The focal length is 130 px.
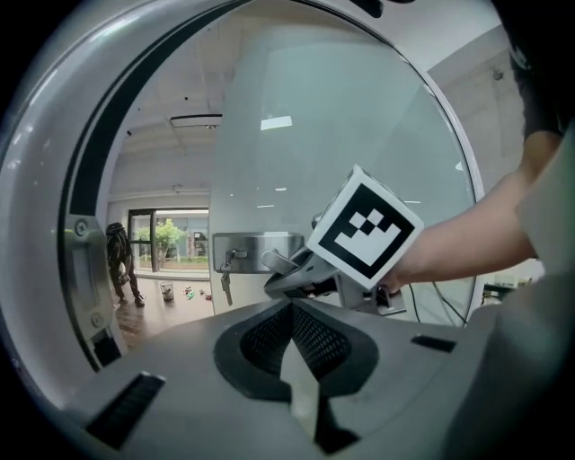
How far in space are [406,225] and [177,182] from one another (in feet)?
13.59

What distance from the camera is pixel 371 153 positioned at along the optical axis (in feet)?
2.22

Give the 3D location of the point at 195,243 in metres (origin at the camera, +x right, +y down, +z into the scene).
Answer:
(-2.561, 0.385, 3.302)

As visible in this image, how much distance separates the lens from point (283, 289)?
0.15 meters

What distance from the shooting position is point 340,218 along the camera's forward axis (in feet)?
0.29

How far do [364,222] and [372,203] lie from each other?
0.01 m

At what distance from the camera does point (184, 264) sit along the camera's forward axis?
320.1 cm

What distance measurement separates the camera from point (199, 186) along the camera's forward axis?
284.1 centimetres

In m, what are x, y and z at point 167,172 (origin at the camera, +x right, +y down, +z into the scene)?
(-3.166, -1.523, 2.693)

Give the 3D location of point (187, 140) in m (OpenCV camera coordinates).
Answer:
(-2.565, -2.276, 2.595)

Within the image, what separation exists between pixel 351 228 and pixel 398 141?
34.56 inches

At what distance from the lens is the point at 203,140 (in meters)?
2.76

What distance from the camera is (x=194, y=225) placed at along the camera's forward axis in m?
3.30

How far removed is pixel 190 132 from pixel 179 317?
3.75 m

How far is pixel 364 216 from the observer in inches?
3.26

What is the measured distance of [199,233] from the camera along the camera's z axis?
333.0cm
